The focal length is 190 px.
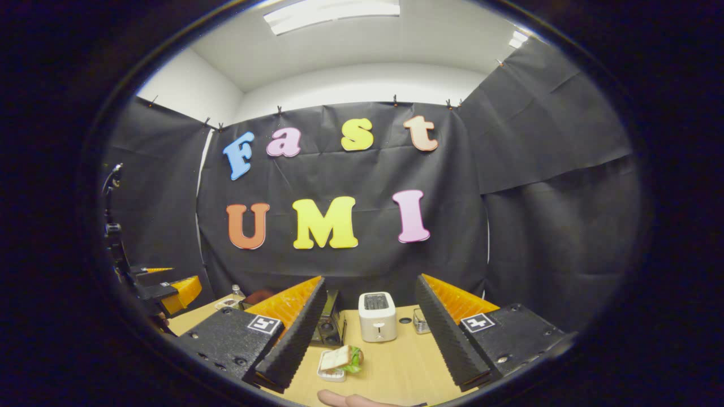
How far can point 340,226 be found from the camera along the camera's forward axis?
3.049 ft

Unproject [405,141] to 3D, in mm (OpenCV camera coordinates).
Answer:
(237, -435, 956)

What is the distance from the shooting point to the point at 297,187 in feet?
3.143

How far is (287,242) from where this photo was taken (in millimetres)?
917

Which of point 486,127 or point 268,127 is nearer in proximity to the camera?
point 486,127

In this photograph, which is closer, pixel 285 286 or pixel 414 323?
pixel 414 323

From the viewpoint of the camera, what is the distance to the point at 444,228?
2.928 feet

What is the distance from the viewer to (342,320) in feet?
1.833

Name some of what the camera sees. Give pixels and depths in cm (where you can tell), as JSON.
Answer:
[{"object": "toaster", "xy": [376, 317], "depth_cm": 47.0}, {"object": "wooden table", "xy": [391, 367]}, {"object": "sandwich", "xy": [341, 359]}]

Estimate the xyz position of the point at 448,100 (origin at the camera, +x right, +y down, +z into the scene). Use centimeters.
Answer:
(61.1, -88.5, 99.5)

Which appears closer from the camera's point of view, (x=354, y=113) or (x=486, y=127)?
(x=486, y=127)

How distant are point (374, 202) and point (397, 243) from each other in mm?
264

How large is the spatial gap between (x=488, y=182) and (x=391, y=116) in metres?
0.726

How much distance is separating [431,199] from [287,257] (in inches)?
33.81

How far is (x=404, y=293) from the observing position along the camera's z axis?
85.5 centimetres

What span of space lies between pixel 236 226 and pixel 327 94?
1.305 m

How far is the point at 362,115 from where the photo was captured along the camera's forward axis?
979mm

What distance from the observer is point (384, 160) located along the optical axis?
3.114 feet
